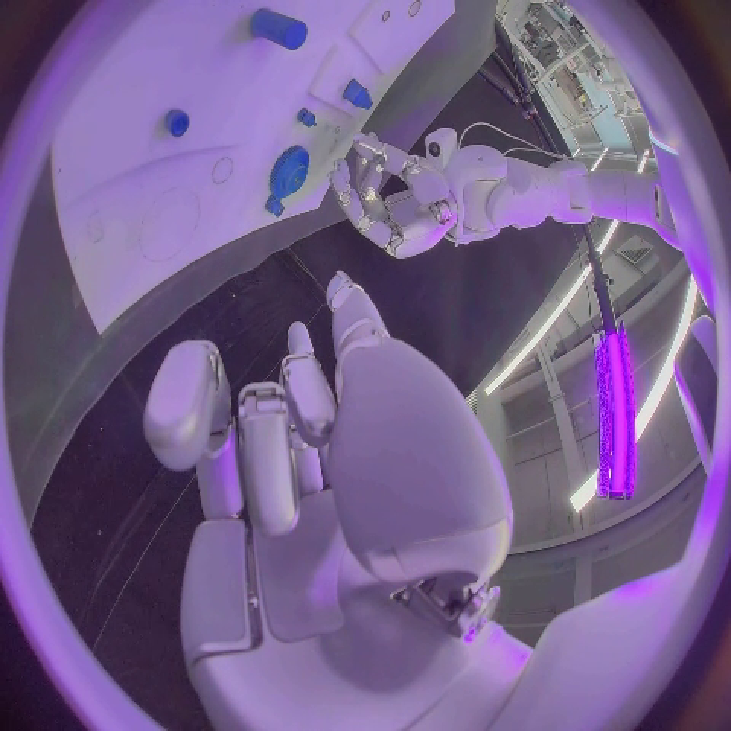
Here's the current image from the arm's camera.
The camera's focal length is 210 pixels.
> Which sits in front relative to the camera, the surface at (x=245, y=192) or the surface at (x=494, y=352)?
It looks like the surface at (x=245, y=192) is nearer.
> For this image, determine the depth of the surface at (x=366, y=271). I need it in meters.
About 0.915 m from the camera.
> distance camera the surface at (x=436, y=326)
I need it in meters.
Approximately 1.010 m.
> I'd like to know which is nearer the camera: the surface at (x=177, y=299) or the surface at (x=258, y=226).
Should be the surface at (x=177, y=299).
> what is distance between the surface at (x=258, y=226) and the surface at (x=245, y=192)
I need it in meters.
About 0.069 m apart.
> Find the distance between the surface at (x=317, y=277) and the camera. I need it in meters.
The depth is 0.976 m.
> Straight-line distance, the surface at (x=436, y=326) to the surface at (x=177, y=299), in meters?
1.033 m
